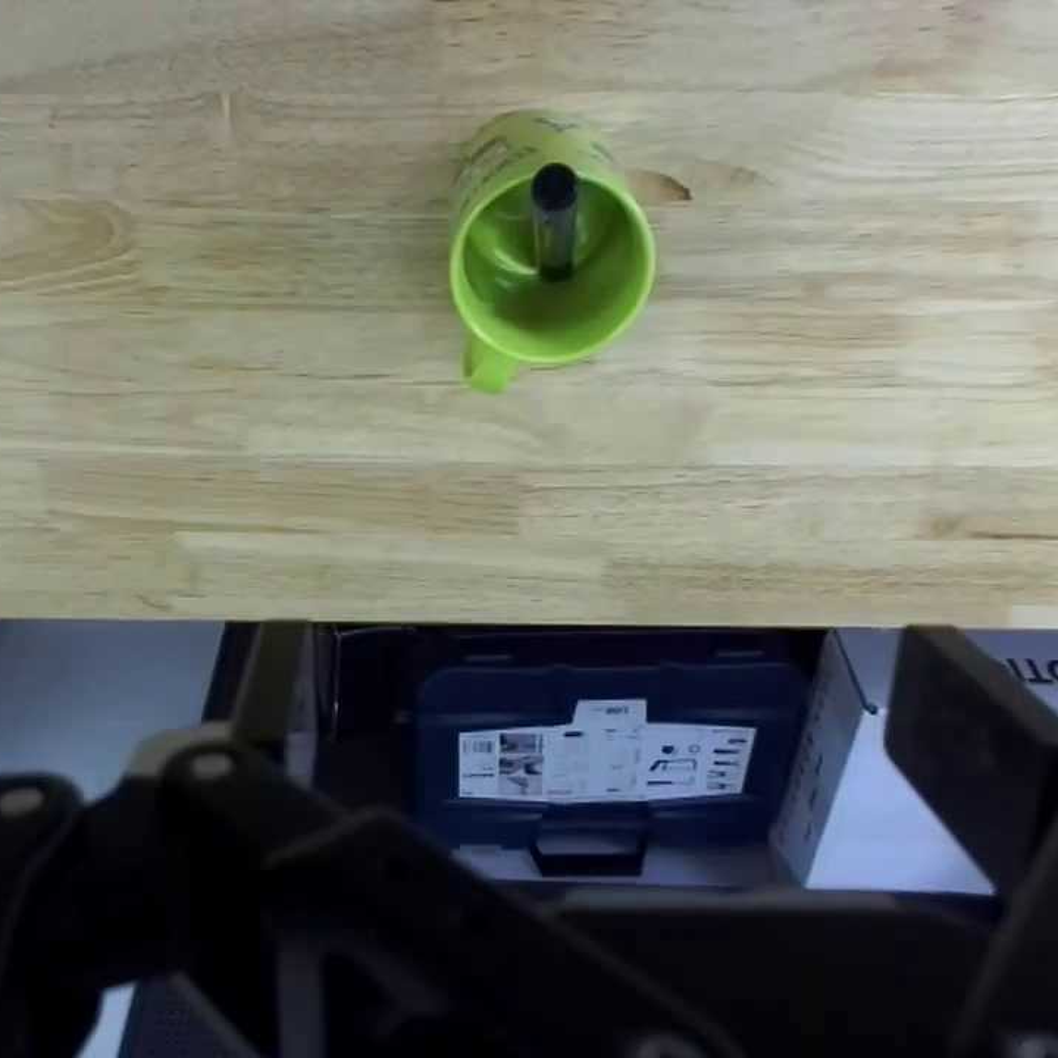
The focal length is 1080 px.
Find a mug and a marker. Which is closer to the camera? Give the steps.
Mug: pixel (541, 321), depth ≈ 50.0 cm
Marker: pixel (554, 181), depth ≈ 41.2 cm
Compare the depths: 41.2 < 50.0
Answer: marker
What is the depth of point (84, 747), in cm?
128.7
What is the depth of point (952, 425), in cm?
59.8
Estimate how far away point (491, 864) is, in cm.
117.3
